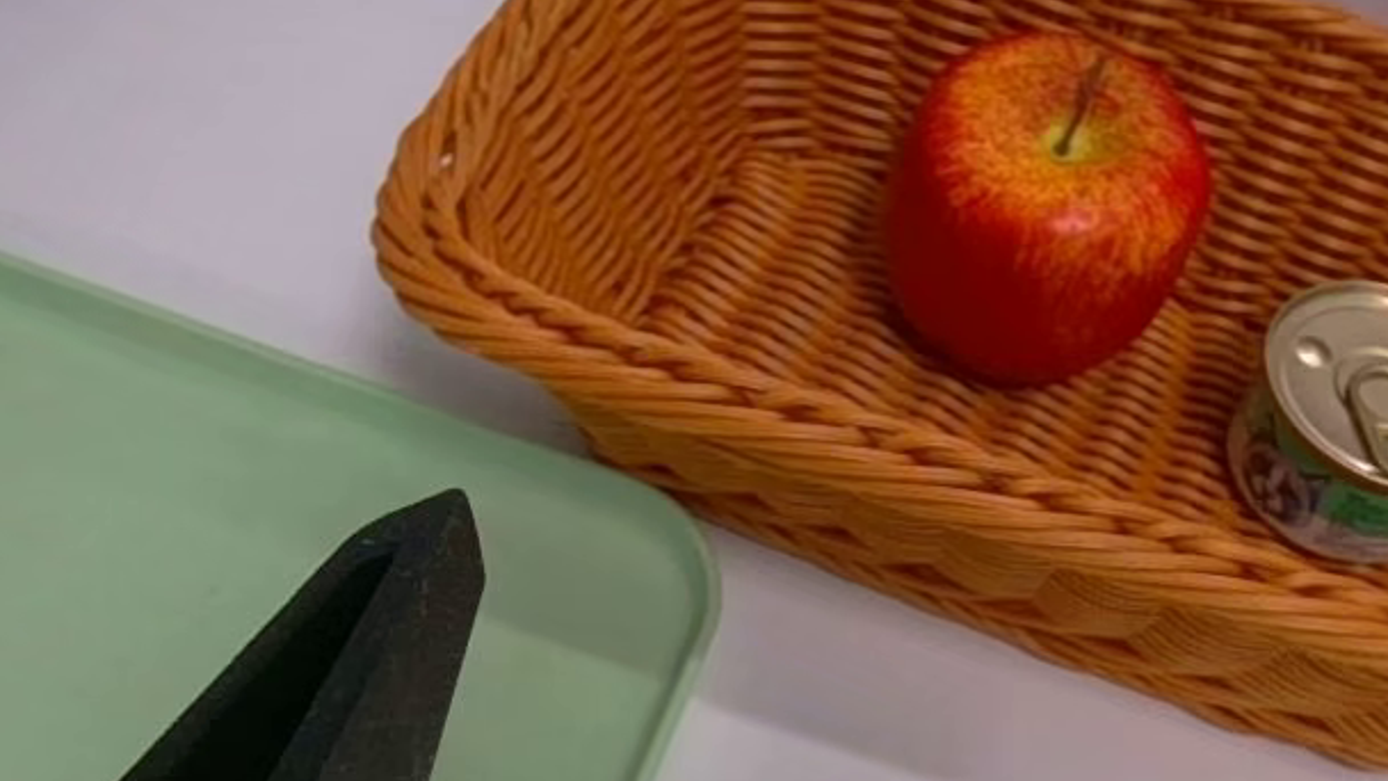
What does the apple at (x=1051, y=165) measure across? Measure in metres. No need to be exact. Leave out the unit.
0.07

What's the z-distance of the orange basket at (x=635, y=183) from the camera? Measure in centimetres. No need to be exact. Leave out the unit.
37

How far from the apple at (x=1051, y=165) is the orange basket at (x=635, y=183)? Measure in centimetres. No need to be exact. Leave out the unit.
11

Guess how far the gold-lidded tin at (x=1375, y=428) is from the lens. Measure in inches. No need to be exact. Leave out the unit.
14

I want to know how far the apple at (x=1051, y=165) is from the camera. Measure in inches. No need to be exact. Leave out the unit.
13

